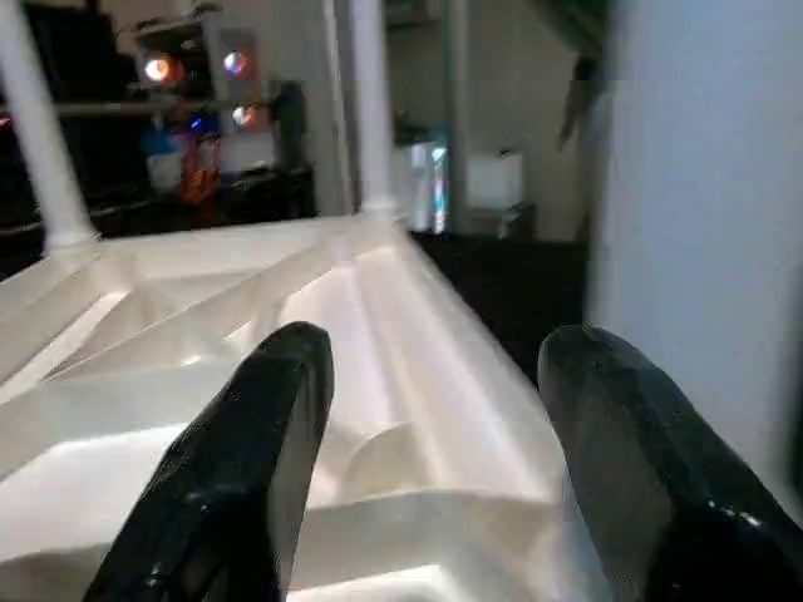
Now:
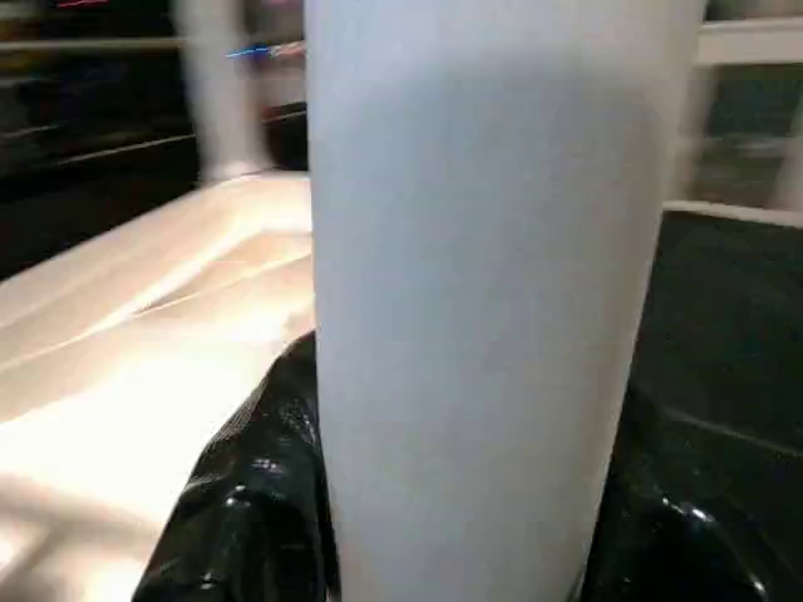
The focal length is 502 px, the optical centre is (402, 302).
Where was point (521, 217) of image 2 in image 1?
out of view
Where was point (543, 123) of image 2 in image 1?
out of view
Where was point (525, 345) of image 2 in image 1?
out of view
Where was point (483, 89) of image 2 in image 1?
out of view
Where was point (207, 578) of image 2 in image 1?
on the gripper
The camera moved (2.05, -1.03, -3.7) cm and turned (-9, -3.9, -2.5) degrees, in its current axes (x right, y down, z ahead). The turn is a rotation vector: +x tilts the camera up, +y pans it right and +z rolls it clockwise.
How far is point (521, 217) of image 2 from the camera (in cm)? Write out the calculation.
Same point in image 1: out of view, so can't triangulate
Depth: about 5.7 cm
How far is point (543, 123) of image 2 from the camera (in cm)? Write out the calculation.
Same point in image 1: out of view, so can't triangulate
Depth: about 5.3 cm
